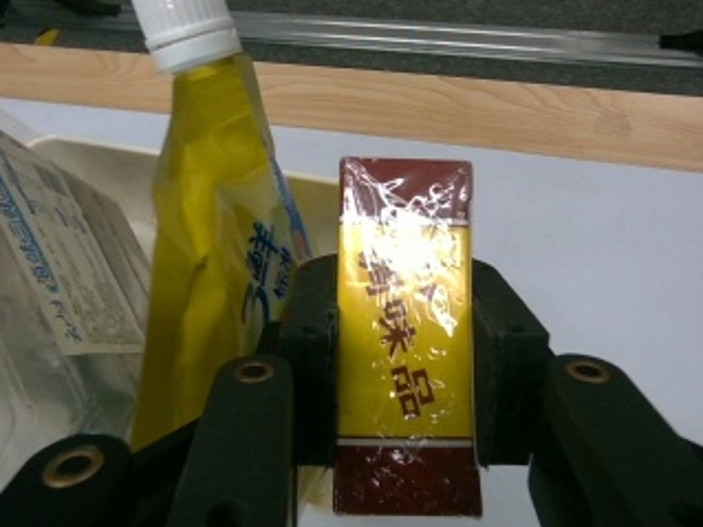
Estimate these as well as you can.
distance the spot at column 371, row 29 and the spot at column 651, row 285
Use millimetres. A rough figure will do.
1022
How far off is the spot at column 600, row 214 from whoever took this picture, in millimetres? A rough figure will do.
295
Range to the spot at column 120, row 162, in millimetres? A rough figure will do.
251
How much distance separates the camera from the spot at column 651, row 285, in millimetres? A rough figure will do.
278
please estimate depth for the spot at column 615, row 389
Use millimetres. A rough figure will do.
66
